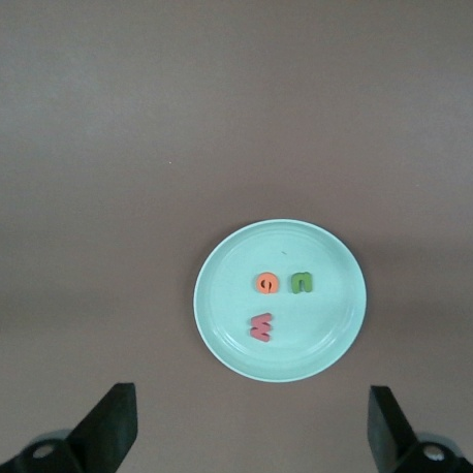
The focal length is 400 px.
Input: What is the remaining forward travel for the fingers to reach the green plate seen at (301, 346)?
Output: Estimated 32.1 cm.
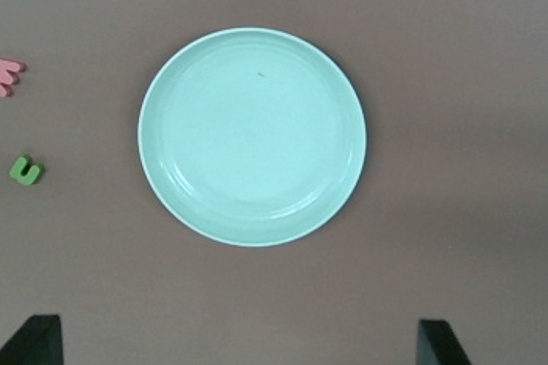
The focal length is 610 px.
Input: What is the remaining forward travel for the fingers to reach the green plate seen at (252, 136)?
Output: Estimated 38.5 cm.
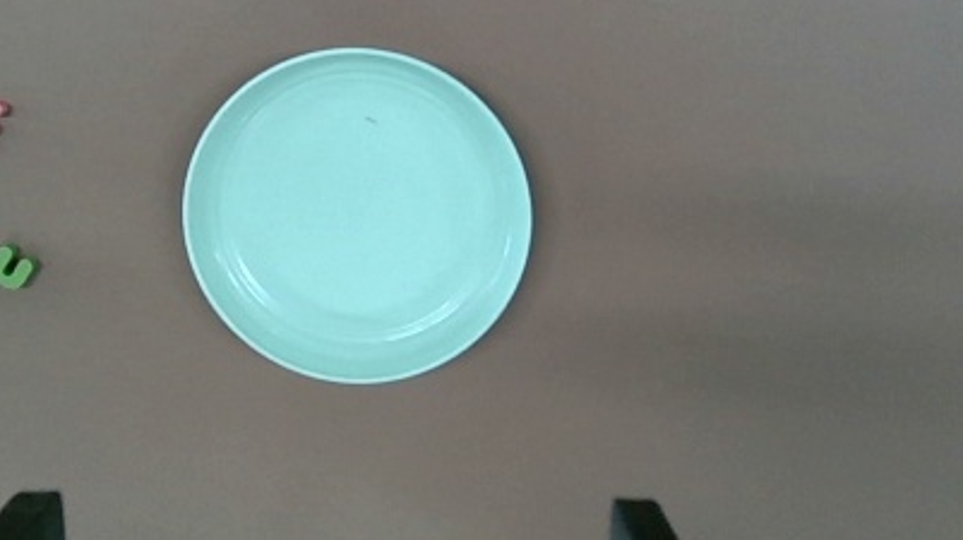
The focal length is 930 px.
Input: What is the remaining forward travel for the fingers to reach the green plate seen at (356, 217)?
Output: Estimated 38.8 cm.
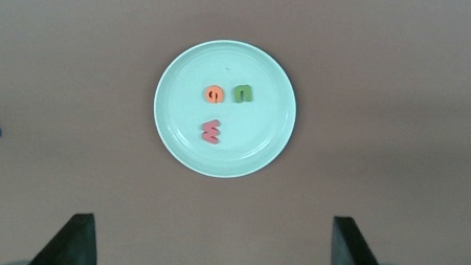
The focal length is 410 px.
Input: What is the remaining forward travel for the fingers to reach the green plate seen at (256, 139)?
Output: Estimated 42.4 cm.
